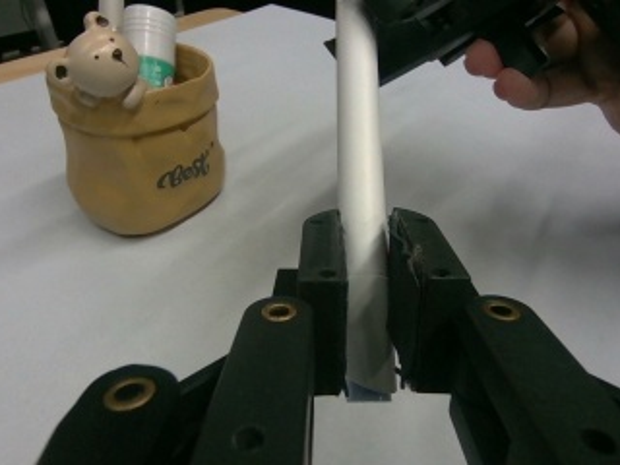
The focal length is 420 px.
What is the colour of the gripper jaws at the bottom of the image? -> Black
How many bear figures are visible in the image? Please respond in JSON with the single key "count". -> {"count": 1}
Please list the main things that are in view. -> Decorated pot, bear figure, white cylindrical container, white tube, gripper, hand, table
From the camera's point of view, which is nearer: the surface at x=415, y=332 or the spot at pixel x=361, y=146? -> It's the surface at x=415, y=332.
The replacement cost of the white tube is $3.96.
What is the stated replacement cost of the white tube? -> The stated replacement cost of the white tube is $3.96.
